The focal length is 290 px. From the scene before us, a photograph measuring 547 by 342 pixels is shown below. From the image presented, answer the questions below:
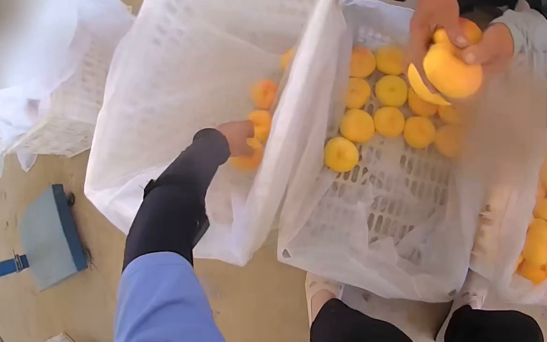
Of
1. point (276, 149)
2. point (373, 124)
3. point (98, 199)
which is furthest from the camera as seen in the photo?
point (373, 124)

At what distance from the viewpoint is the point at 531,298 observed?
0.28 metres

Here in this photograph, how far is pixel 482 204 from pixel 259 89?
53.8 cm

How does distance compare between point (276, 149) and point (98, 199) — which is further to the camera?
point (98, 199)

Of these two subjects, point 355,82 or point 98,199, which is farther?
point 355,82

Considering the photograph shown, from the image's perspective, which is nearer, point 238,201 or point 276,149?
point 276,149

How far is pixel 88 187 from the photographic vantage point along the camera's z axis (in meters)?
0.46

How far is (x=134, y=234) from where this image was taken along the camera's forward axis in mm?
285

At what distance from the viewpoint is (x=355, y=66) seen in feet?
1.97

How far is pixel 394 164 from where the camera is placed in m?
0.60

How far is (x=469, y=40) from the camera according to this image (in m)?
0.24

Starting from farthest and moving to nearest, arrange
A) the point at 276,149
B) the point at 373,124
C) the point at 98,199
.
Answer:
the point at 373,124, the point at 98,199, the point at 276,149

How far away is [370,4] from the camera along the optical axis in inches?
18.34

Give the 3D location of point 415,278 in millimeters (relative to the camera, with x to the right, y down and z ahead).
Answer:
(255, 194, 452)

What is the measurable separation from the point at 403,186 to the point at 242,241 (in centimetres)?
39.6

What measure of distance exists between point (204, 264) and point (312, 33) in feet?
1.99

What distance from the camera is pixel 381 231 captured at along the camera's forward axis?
0.61 m

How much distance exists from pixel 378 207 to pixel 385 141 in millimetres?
148

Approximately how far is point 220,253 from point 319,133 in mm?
278

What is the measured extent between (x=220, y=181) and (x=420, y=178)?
17.17 inches

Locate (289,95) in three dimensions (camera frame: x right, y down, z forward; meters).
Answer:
(0.020, -0.102, 0.382)

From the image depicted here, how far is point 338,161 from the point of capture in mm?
603

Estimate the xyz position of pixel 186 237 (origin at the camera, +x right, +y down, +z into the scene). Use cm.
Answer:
(-9.7, 7.1, 30.2)
